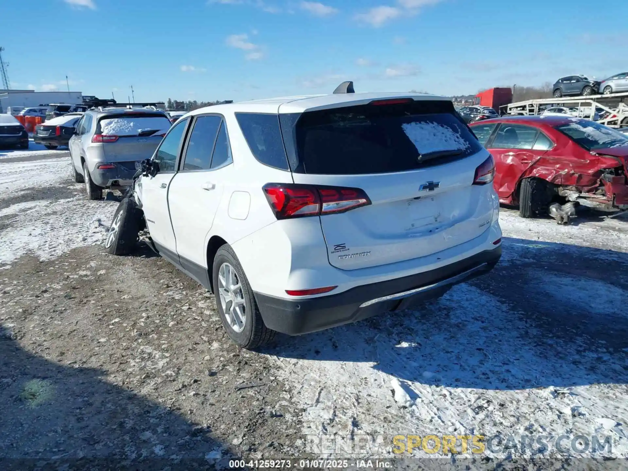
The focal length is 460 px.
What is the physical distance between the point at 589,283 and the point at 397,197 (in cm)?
289

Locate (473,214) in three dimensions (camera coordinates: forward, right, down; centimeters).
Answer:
(341, 117, -15)

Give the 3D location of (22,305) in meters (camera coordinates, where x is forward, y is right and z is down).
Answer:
(4.59, -2.89, 0.70)

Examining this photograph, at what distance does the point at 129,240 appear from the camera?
19.8ft

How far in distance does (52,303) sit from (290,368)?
9.11 ft

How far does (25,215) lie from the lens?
862 centimetres

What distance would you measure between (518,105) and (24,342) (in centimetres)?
2773

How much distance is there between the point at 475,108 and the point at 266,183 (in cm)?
3995

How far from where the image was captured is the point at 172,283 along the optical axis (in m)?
5.09

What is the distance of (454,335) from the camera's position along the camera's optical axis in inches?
145

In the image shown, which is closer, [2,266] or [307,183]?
[307,183]

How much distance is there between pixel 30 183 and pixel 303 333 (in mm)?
12547

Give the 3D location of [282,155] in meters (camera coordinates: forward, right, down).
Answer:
(2.96, -0.20, -0.51)

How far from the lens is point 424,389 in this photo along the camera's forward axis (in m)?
3.03

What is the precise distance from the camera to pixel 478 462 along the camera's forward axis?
241 centimetres

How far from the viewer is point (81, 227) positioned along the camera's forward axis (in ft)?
25.0

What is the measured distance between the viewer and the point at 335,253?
112 inches

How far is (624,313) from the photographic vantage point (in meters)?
3.96

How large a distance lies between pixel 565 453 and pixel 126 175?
858 cm

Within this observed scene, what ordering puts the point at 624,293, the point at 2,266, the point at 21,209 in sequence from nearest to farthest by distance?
the point at 624,293 < the point at 2,266 < the point at 21,209

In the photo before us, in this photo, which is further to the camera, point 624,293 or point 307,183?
point 624,293

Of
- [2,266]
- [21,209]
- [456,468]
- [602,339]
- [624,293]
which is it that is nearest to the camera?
[456,468]
